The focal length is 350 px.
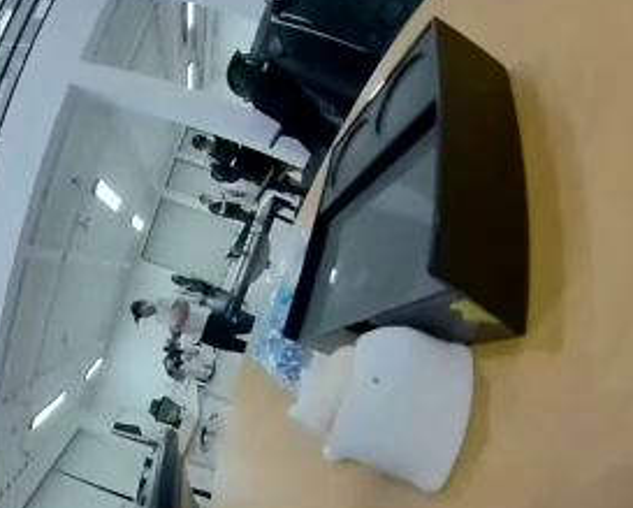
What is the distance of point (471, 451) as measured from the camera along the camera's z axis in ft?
0.664

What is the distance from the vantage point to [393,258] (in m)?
0.270

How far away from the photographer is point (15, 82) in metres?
2.405

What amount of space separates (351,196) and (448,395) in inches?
8.94

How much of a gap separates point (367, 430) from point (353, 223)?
21.2cm

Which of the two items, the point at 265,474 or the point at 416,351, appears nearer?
the point at 416,351

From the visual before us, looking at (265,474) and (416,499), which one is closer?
(416,499)

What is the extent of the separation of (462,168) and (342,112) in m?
2.117

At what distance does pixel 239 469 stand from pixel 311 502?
0.857 feet

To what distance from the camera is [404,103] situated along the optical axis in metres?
0.328

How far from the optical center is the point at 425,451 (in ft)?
0.648

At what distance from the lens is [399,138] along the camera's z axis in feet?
1.025

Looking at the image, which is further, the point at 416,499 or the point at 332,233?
the point at 332,233

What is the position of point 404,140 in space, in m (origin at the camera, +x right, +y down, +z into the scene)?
(0.073, -0.091, 0.312)

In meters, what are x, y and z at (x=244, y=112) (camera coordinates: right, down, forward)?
(-0.484, -1.100, 2.791)

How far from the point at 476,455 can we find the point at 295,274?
13.71 inches

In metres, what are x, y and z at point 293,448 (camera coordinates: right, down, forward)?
(-0.014, 0.233, 0.397)

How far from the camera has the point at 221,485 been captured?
53.3cm

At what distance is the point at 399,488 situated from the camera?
229mm

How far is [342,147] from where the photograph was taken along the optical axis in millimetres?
460

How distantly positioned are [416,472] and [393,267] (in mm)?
133
